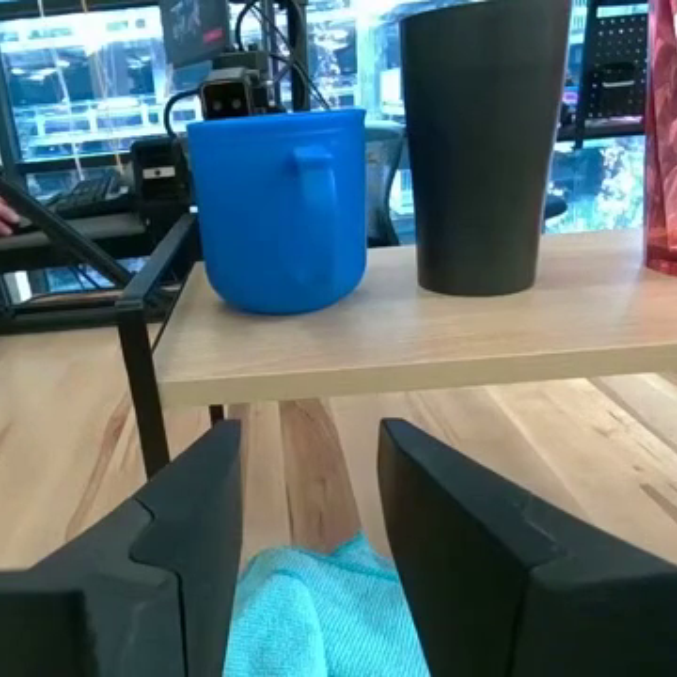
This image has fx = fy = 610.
The blue mug width?
(1) 3.1 inches
(2) 1.6 inches
(3) 0.8 inches
Answer:
(1)
How far away from the viewer does the blue mug sit?
(1) 10.1 inches
(2) 4.7 inches
Answer:
(1)
